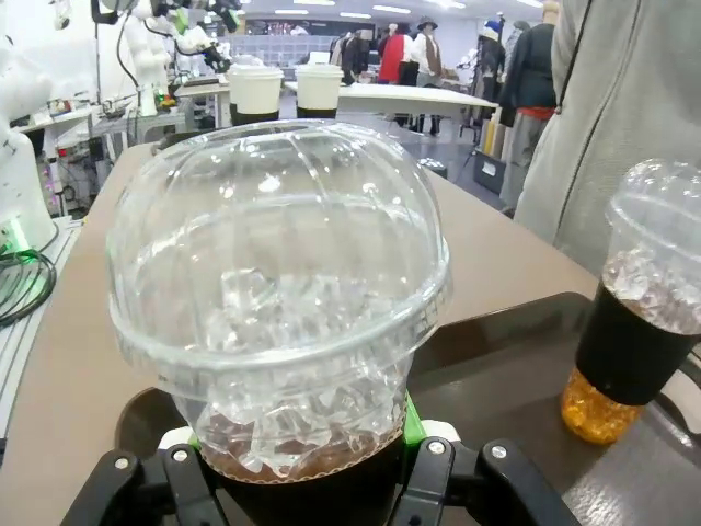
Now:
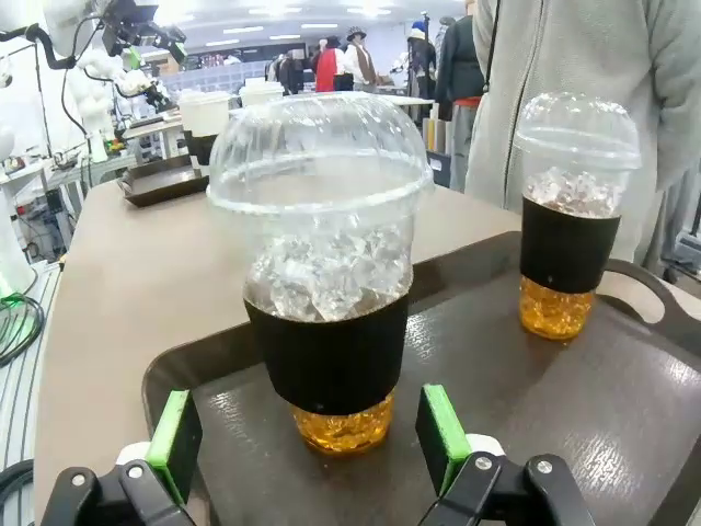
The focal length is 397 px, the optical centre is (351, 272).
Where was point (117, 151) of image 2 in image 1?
[167, 108]
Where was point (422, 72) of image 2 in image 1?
[489, 73]
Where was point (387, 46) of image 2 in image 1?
[457, 40]
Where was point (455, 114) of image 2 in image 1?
[517, 121]
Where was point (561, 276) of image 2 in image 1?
[619, 381]
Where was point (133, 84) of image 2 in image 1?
[192, 42]
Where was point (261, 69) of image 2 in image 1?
[327, 44]
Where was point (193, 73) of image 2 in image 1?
[258, 39]
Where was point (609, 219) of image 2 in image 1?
[691, 335]
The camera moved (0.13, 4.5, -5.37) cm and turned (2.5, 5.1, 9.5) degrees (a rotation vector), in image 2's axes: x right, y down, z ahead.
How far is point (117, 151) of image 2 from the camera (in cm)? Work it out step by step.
In image 1: (167, 108)
Lens distortion: too large to triangulate
Depth by eye ~ 215.8 cm
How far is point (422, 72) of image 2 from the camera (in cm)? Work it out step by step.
In image 1: (489, 73)
Lens distortion: too large to triangulate
Depth by eye ~ 404.6 cm
